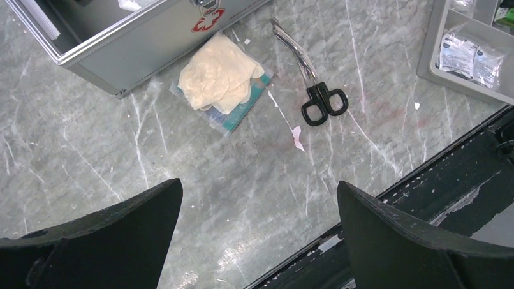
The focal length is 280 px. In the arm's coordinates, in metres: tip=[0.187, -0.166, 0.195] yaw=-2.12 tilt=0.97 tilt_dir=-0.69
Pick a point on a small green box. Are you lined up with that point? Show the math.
Small green box: pixel (509, 17)
Where the gripper would land if lowered straight down: (234, 178)
Error right in the image ≈ 0.363 m
Error up in the image ≈ 0.219 m
Image right, in the arm's axes = (cos(yaw), sin(yaw)) = (cos(-2.12), sin(-2.12)) = (-0.522, -0.853)
Image up, in the arm's axes = (-sin(yaw), cos(yaw)) = (0.853, -0.522)
Move = error right × image right + error up × image up = 0.363 × (-0.522, -0.853) + 0.219 × (0.853, -0.522) = (-0.003, -0.424) m
Target = tip + move = (0.187, -0.166) + (-0.003, -0.424) = (0.184, -0.590) m
Length of the move = √((-0.003)² + (-0.424)²) = 0.424 m
Lined up (within 0.02 m)? 0.424 ≥ 0.02, so no
